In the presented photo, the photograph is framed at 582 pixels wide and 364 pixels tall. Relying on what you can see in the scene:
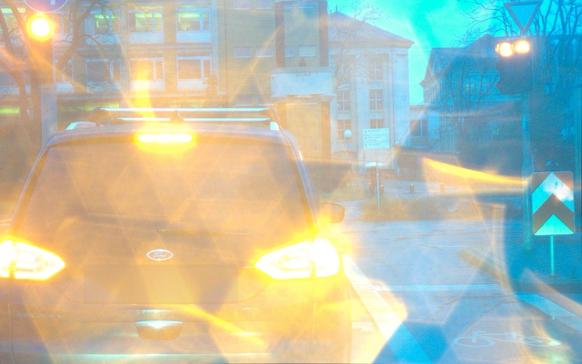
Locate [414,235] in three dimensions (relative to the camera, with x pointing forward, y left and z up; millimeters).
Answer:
(12717, -1538, -692)

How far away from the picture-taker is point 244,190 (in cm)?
478

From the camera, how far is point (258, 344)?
4742mm

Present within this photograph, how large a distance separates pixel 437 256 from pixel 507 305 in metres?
1.01

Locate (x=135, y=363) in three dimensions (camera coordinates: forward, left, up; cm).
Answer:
(466, 69, -83)

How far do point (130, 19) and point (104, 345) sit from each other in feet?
28.4

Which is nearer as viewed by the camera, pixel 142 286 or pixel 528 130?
pixel 142 286

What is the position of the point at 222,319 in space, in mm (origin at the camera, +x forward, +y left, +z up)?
(4723, 303, -638)

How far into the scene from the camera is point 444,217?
12.6 meters

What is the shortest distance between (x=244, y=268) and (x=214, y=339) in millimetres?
352

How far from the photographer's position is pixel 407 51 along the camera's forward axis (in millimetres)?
15839

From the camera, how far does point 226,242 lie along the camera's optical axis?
473 centimetres

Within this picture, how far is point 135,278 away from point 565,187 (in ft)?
28.4

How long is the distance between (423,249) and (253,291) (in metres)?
8.05

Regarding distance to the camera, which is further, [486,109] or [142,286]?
[486,109]

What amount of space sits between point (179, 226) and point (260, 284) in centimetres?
45

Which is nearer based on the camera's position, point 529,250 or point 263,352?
point 263,352

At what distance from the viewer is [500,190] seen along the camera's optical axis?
12564 millimetres

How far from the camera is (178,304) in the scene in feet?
15.5

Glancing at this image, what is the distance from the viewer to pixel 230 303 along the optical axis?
4696mm

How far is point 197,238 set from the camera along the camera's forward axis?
4.77m
